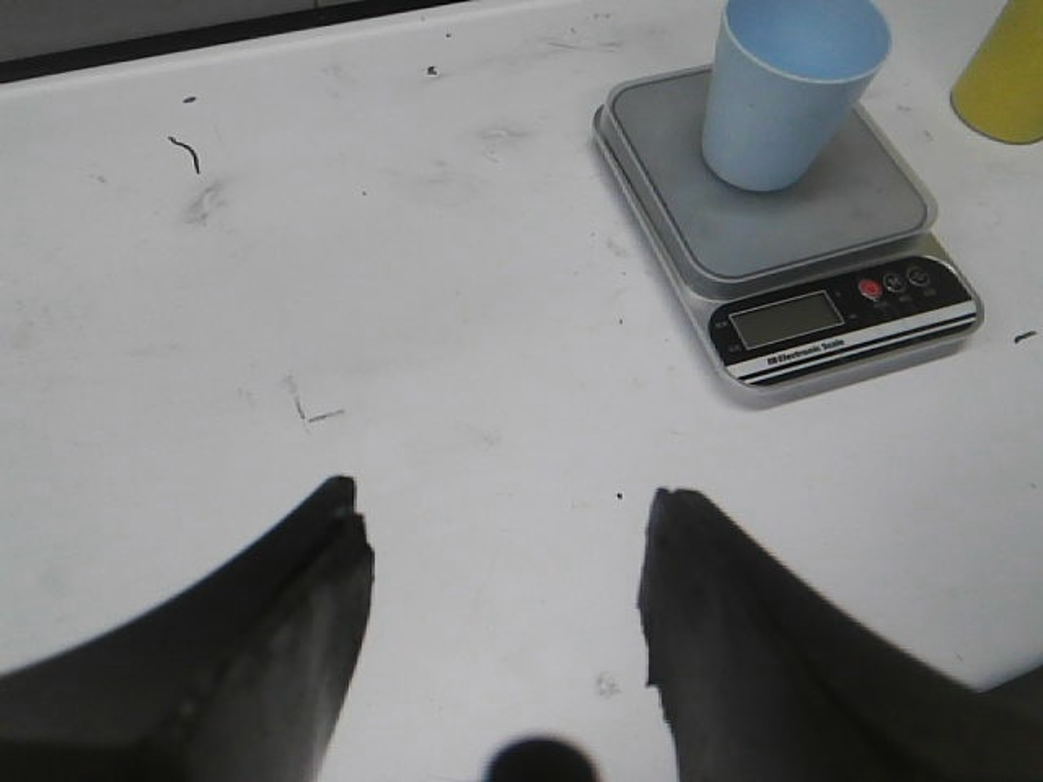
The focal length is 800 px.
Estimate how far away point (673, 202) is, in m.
0.413
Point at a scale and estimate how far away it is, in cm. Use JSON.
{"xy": [817, 285], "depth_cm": 40.8}
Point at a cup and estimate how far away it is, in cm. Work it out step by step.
Position in the image: (761, 142)
Opposite edges: (710, 79), (852, 102)
Apparent size = √((852 - 710)² + (102 - 79)²) = 144 px
Real size ≈ 6.5 cm
Distance = focal length · real size / apparent size = 800 · 6.5 / 144 = 36.1 cm
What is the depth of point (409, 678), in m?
0.323
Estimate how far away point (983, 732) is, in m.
0.065
